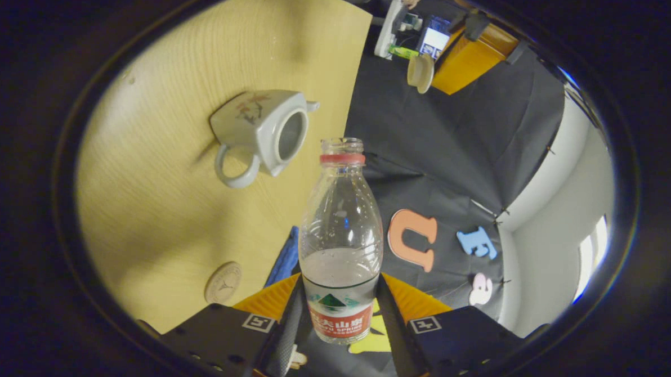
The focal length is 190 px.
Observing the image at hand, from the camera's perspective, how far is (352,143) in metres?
0.108

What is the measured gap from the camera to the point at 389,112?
2.950ft

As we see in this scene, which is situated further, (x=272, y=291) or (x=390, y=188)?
(x=390, y=188)

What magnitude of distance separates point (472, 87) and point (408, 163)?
813 millimetres

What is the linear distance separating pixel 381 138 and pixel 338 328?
3.525 ft

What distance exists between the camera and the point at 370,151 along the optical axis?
1.113 meters

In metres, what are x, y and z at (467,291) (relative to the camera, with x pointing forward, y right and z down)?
(0.611, 0.708, 0.625)

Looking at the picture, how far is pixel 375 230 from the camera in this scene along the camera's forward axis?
4.17 inches

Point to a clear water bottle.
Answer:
[340, 227]

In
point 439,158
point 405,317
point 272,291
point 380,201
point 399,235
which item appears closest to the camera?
point 405,317

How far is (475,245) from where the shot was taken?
855 mm

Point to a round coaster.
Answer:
[223, 282]

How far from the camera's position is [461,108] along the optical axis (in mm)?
855

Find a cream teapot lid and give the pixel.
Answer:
[421, 72]

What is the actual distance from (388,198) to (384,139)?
0.421 meters

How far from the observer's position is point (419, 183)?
1056 millimetres

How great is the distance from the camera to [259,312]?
0.231 feet

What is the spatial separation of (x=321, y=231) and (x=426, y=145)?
3.564 feet

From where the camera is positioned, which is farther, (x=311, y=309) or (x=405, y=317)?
(x=311, y=309)

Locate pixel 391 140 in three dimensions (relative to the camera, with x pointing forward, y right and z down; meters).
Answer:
(1.017, 0.336, -0.334)
